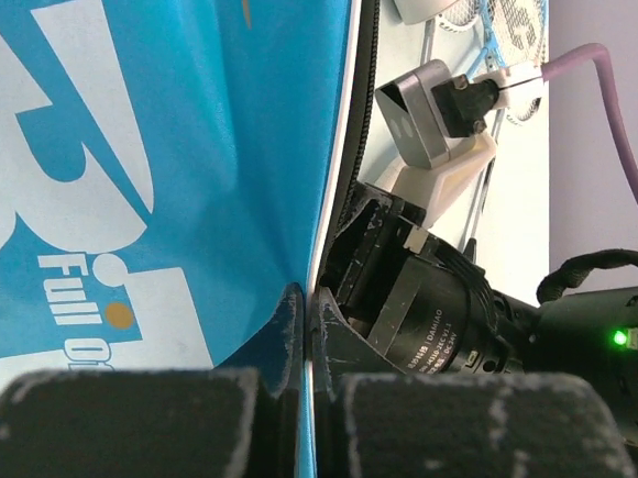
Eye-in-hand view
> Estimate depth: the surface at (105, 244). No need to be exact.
18 cm
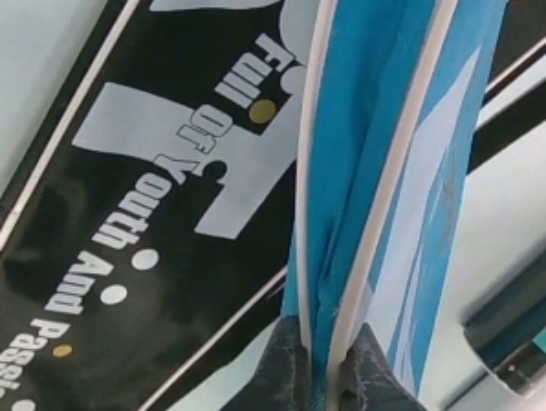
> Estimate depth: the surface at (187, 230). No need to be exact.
33 cm
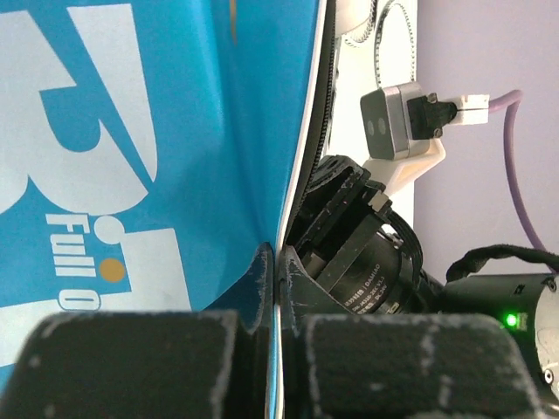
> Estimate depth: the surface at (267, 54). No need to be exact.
12 cm
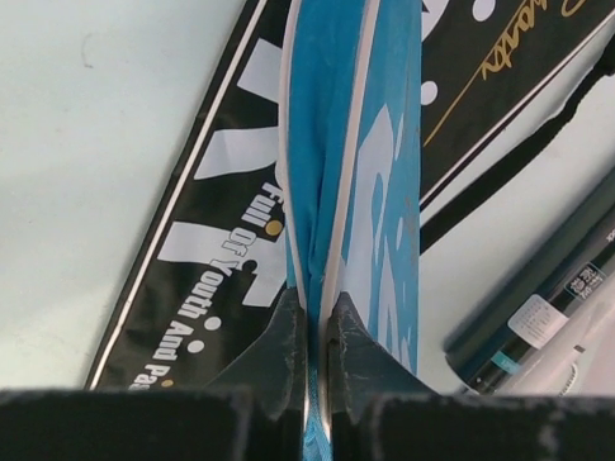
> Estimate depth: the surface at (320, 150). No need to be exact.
13 cm
